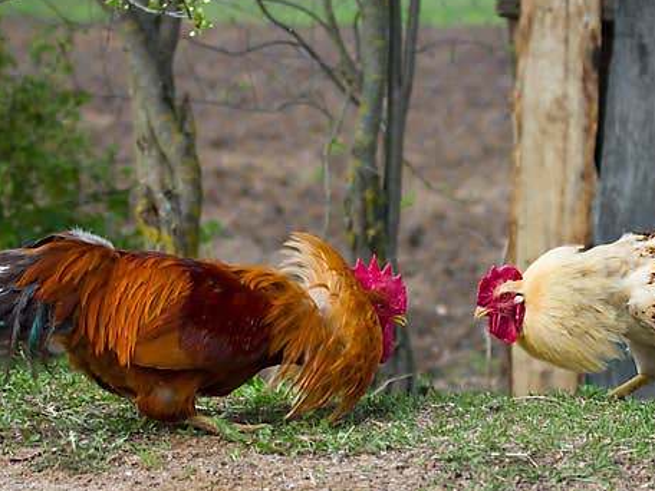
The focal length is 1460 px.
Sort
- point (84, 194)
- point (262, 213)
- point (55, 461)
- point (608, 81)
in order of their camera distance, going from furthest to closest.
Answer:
point (262, 213) > point (84, 194) > point (608, 81) > point (55, 461)

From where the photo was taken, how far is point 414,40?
8558mm

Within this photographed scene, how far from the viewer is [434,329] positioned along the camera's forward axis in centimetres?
1170

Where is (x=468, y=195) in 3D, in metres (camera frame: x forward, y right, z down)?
(14.16, 1.37, -0.48)

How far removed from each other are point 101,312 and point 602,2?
10.7 feet

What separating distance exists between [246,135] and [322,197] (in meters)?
2.50

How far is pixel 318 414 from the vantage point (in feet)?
20.7

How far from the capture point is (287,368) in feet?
20.0

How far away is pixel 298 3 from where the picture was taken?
9.19 meters

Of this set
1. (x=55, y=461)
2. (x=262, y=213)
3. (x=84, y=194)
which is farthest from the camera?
(x=262, y=213)

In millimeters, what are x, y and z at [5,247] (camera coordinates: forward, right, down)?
(8507, -1866, 14)

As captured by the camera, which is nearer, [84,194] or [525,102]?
[525,102]

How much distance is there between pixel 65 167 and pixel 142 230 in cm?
71

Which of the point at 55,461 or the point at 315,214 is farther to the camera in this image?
the point at 315,214

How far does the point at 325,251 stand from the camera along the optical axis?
627cm

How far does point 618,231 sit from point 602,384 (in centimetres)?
83

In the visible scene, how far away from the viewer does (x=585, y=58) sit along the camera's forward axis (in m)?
7.45

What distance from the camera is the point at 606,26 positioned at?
7.57 meters

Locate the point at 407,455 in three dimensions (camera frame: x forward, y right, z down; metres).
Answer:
(5.66, 0.31, 0.82)

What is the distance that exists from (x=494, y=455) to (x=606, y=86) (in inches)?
108

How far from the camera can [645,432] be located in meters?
5.85

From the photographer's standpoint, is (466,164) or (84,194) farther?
(466,164)

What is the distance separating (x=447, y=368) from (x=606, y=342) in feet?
14.9
